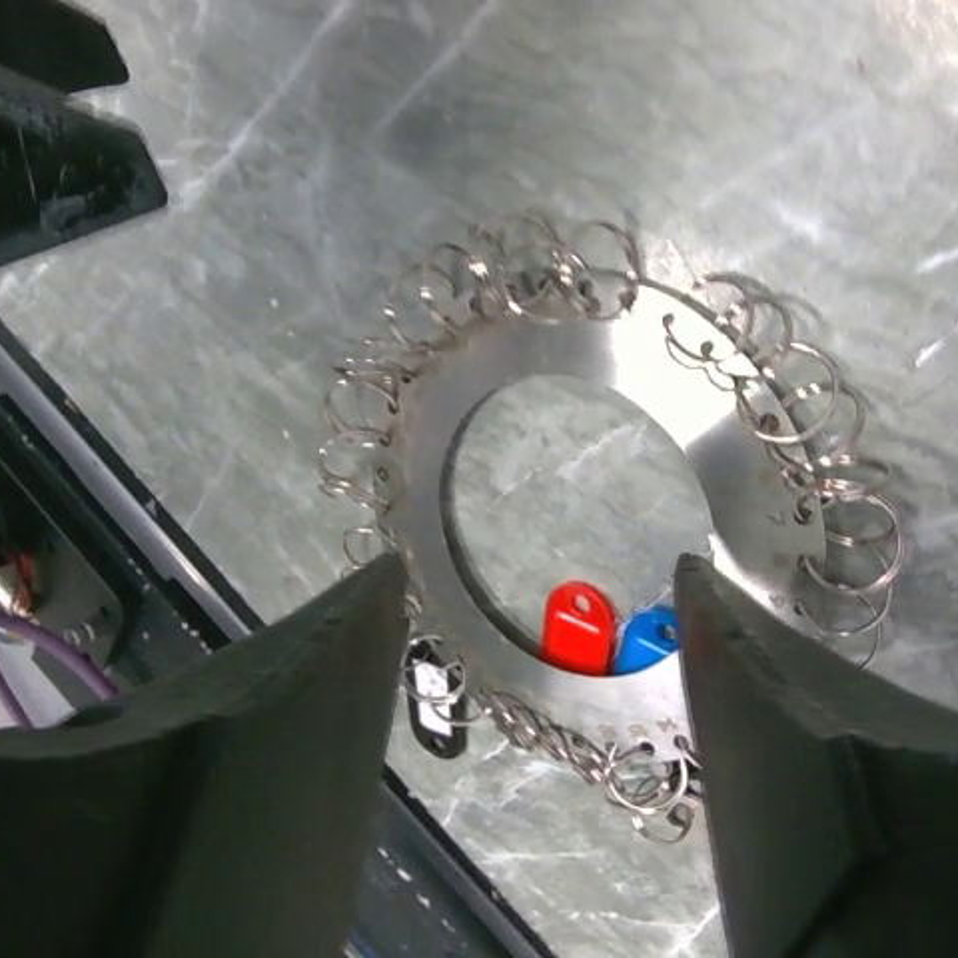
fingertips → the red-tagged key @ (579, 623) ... 3 inches
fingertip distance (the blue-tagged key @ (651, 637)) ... 3 inches
